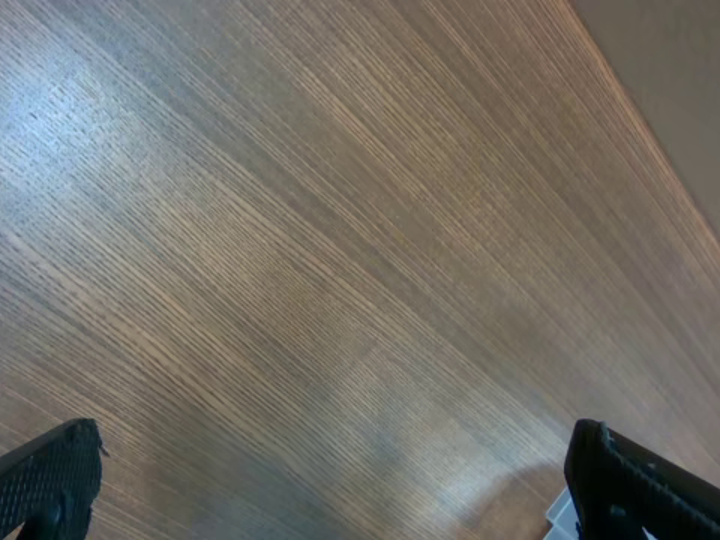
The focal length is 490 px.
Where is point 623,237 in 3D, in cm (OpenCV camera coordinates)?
(20.8, -2.6, 39.4)

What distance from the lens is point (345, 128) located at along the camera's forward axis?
0.301 m

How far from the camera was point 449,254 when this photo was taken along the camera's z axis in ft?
1.097

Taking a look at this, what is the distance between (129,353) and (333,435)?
13.4cm

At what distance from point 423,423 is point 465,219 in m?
0.143

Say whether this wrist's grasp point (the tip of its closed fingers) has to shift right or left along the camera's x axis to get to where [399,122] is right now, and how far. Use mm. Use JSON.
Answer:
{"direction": "right", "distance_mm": 30}

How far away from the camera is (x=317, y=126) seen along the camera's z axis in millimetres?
294

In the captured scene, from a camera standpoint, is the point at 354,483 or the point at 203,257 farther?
the point at 354,483

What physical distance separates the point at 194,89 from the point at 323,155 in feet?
0.269

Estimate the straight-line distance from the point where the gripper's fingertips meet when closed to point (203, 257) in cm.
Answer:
20.2

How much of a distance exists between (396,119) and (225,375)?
19.1 cm

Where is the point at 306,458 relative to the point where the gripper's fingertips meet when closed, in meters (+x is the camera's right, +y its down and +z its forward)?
(-0.029, 0.084, 0.209)

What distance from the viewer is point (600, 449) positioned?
86 millimetres

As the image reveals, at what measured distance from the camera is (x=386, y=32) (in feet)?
1.009

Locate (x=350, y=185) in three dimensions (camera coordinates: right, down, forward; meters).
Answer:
(-0.007, -0.053, 0.305)

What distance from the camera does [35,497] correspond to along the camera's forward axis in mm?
73

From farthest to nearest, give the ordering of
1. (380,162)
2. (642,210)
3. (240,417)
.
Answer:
(642,210), (380,162), (240,417)

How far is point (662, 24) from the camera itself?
1.080 ft

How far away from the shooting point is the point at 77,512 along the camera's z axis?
3.34 inches

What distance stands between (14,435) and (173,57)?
21.8 centimetres

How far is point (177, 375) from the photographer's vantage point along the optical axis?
27.2 cm

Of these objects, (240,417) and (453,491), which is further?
(453,491)

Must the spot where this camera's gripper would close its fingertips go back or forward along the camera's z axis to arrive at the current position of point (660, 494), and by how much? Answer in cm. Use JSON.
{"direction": "back", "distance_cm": 2.5}

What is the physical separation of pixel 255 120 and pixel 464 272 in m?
0.170

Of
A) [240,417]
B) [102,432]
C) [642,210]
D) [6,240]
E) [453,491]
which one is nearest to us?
[6,240]

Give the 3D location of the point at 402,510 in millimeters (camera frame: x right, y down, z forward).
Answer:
(29, 165, 332)

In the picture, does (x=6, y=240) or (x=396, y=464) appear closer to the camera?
(x=6, y=240)
